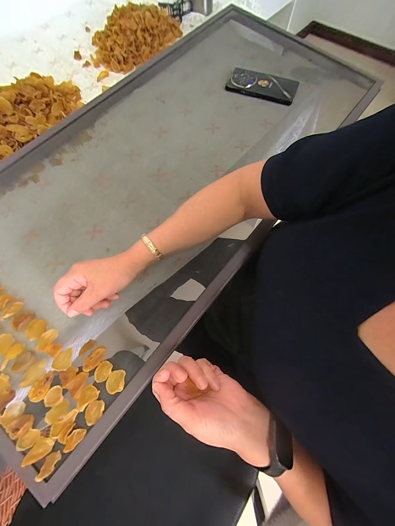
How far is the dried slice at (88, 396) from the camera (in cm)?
28.6
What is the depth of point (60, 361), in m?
0.304
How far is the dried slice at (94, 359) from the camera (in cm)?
30.5
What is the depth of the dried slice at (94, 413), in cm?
28.2
